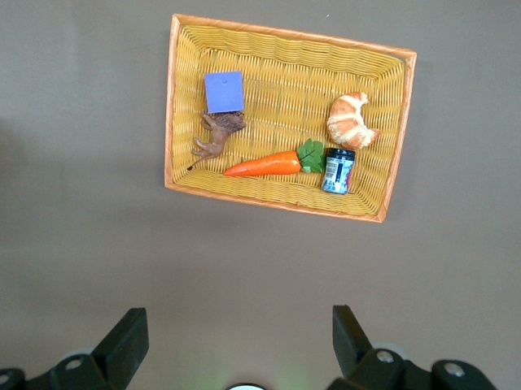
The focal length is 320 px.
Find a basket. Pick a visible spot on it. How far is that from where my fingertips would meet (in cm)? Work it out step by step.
Where the fingertips would meet: at (241, 310), depth ≈ 16.4 cm
Basket: at (295, 71), depth ≈ 55.5 cm
Forward = object depth - fingertip depth = 55.5 - 16.4 = 39.1 cm
Right of the fingertips ≈ 7.0 cm
Down from the fingertips ≈ -28.2 cm
Straight-line distance = sqrt(forward^2 + right^2 + down^2) = sqrt(39.1^2 + 7.0^2 + (-28.2)^2) = 48.7 cm
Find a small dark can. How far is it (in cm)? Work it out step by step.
Position in the image: (339, 158)
Edges: (334, 193), (342, 149)
Span in pixels = sqrt((342 - 334)^2 + (193 - 149)^2) = 45 px
Actual span ≈ 7.8 cm
Depth = focal length * actual span / span in pixels = 320 * 7.8 / 45 = 55.5 cm
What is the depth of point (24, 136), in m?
0.598
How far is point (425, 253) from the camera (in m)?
0.614
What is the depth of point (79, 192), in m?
0.614
